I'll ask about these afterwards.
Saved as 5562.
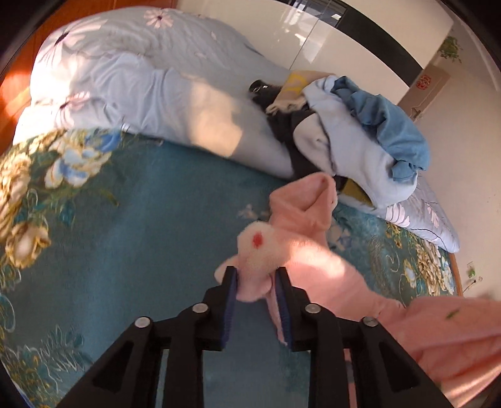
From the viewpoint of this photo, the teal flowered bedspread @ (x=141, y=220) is two hundred forty-nine millimetres away.
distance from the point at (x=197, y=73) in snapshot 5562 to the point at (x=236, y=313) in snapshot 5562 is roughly six hundred twenty-six millimetres
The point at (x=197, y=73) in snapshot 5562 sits four hundred forty-one millimetres from the camera.
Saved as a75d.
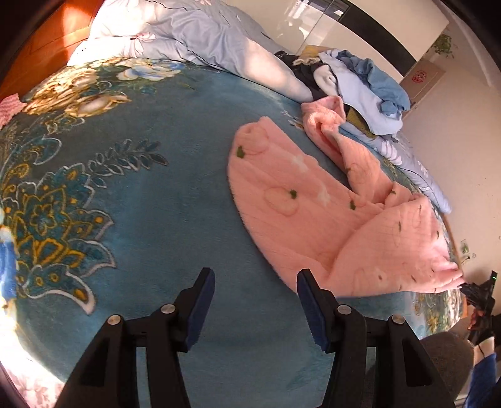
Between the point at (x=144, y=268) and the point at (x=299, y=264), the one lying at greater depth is the point at (x=299, y=264).
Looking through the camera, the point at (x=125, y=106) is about two hundred twenty millimetres away.
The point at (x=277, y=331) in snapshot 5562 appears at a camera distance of two hundred thirty-six millimetres.
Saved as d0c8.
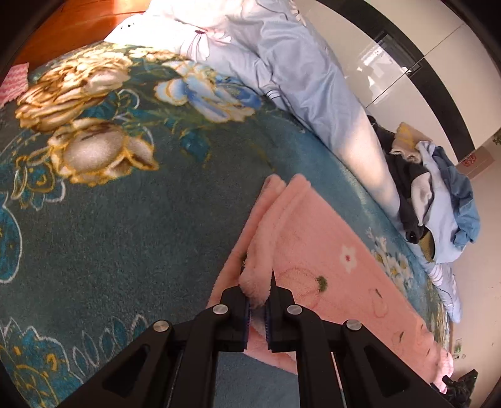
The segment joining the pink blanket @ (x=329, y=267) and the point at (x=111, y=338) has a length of two hundred one millimetres.
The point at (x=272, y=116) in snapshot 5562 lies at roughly three hundred fifty-six millimetres from the camera.
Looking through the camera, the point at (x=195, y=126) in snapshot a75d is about two hundred fifty-three millimetres away.
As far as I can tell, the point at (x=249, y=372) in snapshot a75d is one hundred thirty-five millimetres from the camera.
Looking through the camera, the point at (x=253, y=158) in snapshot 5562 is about three hundred forty-one millimetres away.
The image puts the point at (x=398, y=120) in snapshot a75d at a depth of three hundred ninety-nine millimetres.
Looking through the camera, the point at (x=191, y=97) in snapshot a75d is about two hundred eighty-nine millimetres away.
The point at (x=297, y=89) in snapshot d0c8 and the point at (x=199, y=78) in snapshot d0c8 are one hundred sixty-three millimetres apart.
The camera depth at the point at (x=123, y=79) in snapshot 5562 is two hundred twenty-one millimetres.
